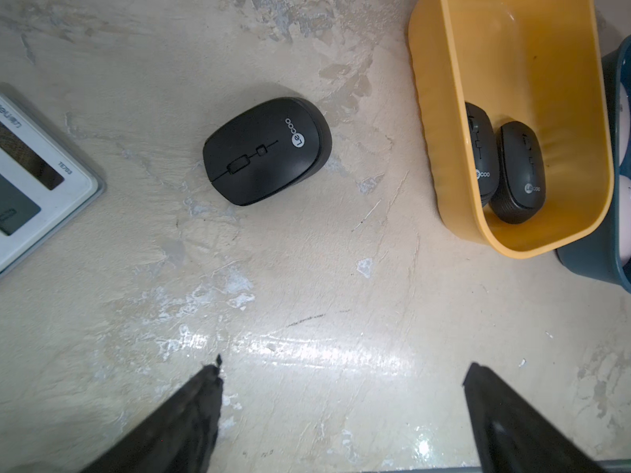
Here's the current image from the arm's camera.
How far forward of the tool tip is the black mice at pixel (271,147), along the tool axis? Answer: about 129 millimeters
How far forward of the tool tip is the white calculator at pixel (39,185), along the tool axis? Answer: about 92 millimeters
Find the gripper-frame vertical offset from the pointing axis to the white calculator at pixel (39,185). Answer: 38 millimeters up
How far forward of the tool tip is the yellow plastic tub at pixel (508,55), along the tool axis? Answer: about 264 millimeters
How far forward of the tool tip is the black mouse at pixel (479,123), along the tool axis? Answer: about 198 millimeters
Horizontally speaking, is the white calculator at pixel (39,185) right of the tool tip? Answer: no
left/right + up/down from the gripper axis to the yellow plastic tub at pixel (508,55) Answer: 166 millimeters right; 115 millimeters up
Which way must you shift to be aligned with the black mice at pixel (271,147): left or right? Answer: left
